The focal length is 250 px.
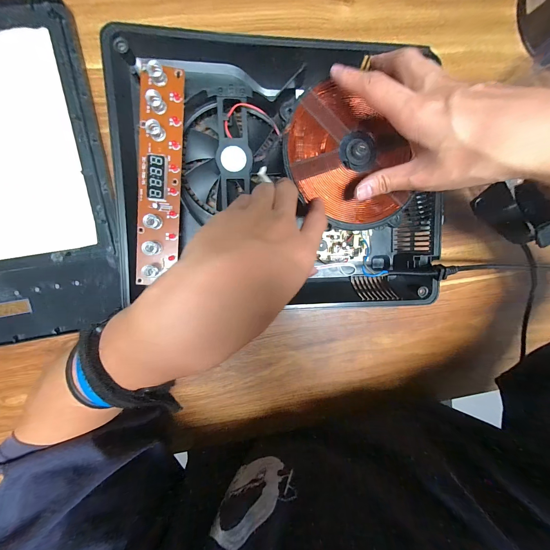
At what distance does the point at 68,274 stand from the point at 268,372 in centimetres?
27.0

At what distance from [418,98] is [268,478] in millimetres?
353

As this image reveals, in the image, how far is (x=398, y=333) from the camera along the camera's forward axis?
342 mm

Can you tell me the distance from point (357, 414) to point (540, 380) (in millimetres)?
198

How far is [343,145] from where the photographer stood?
0.259 m

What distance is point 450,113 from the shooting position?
0.583 ft

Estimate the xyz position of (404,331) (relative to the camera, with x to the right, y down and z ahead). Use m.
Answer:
(0.181, 0.079, 0.343)

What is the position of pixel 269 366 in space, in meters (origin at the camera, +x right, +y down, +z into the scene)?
(-0.008, 0.121, 0.326)

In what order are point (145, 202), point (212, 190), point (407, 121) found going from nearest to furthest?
point (407, 121) → point (145, 202) → point (212, 190)

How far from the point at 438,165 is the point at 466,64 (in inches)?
10.21

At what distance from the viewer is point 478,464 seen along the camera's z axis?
0.216m

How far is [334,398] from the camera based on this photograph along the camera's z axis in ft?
1.172

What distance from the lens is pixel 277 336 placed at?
325 millimetres

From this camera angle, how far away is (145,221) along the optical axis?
0.232 metres

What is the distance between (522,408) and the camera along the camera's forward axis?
0.245 meters

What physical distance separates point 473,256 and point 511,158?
0.715 ft

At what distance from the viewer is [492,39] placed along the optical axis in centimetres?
32.2

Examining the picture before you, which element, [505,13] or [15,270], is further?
[505,13]

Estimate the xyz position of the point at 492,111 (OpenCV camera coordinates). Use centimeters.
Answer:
(14.8, -11.2, 16.8)

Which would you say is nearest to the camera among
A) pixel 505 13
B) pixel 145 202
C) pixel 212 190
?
pixel 145 202

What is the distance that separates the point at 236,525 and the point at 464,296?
1.243ft

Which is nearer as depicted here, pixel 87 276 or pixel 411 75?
pixel 411 75

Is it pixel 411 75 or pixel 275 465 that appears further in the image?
pixel 275 465
